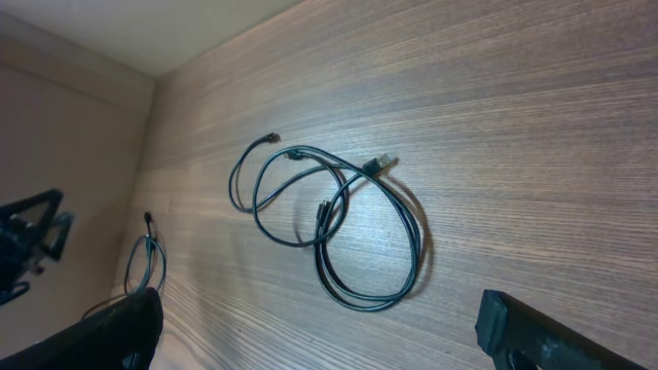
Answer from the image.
Judging by eye, pixel (312, 227) is 44.7 cm from the camera.
The distance from the camera to pixel (374, 30) comes out to 44.4 cm.
Of pixel (261, 189) and pixel (559, 239), the one farther from the camera is pixel (261, 189).
